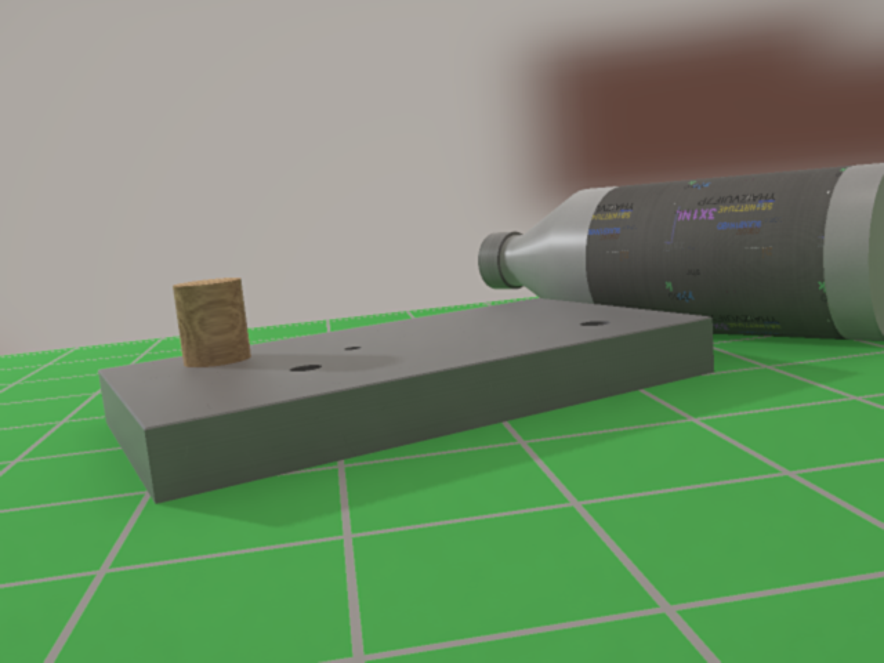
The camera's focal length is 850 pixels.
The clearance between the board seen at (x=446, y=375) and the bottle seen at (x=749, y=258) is 0.3 inches.
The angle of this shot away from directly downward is 81 deg.
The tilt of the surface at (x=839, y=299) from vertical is 23 deg.
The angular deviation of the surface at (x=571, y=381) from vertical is 0 deg.
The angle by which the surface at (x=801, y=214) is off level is 58 deg.
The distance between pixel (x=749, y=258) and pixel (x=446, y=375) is 5.6 inches.
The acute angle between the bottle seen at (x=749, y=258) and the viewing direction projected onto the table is 46 deg.
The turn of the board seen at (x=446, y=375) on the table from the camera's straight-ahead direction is 63 deg.
